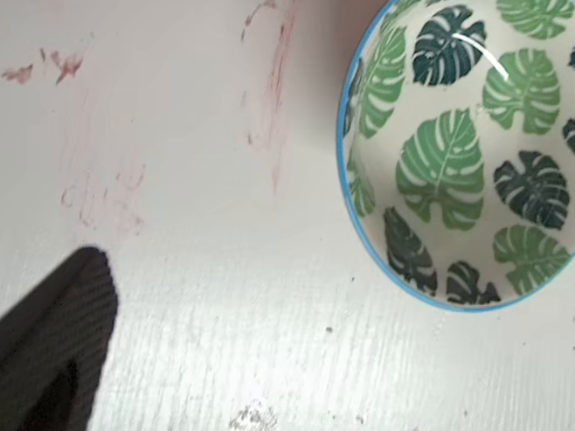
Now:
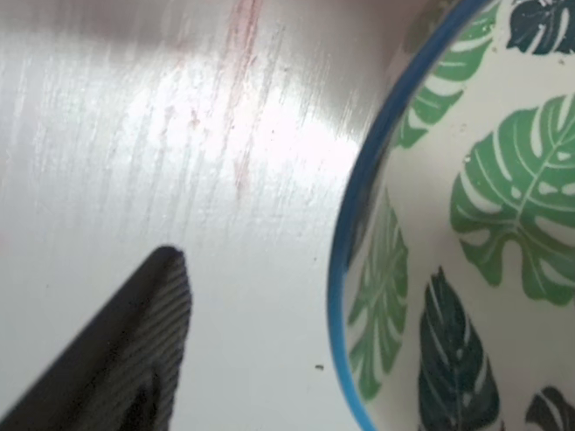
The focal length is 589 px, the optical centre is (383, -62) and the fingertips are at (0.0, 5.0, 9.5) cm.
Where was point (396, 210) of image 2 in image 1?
[367, 180]
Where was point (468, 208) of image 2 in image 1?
[407, 182]
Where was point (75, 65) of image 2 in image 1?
[189, 110]
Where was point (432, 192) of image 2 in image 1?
[384, 170]
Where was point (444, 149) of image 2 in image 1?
[388, 144]
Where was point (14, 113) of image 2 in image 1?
[158, 140]
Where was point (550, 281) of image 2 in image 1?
[459, 220]
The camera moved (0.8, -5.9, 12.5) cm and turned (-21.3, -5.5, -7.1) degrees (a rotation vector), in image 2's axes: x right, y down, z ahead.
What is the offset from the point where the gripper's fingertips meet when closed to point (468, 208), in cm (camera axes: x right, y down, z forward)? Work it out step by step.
Match in image 1: (407, 182)
Lens distortion: small
Corrected for the turn = (407, 182) rotated by (21.3, 5.5, 7.1) degrees = (445, -44)
Disparity in y = -44 − 208 = -252 px
Pixels from centre = -44 − (-62) = 18 px
Depth = (focal length × move down − pixels from centre × move ahead) / disparity = (589 × (-5.9) − 18 × 12.5) / (-252) = (-3475.1 − 225) / (-252) = -3700.1 / (-252) = 14.7 cm
Right of the camera ≈ 2.1 cm
Down from the camera ≈ 6.3 cm
Offset = (right, down, depth) − fingertips = (2.1, 6.3, 14.7) − (0.0, 5.0, 9.5) = (2.1, 1.3, 5.2) cm
Is that point where the fingertips would close? no
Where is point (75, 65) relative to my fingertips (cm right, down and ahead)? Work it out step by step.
Match in image 1: (189, 110)
Lens distortion: small
Corrected for the turn = (189, 110) rotated by (21.3, 5.5, 7.1) degrees = (250, -135)
Disparity in y = -135 − 65 = -200 px
Pixels from centre = -135 − (-62) = -73 px
Depth = (focal length × move down − pixels from centre × move ahead) / disparity = (589 × (-5.9) − (-73) × 12.5) / (-200) = (-3475.1 − (-912.5)) / (-200) = -2562.6 / (-200) = 12.8 cm
Right of the camera ≈ -6.7 cm
Down from the camera ≈ 2.6 cm
Offset = (right, down, depth) − fingertips = (-6.7, 2.6, 12.8) − (0.0, 5.0, 9.5) = (-6.7, -2.4, 3.3) cm
Is that point where the fingertips would close? no
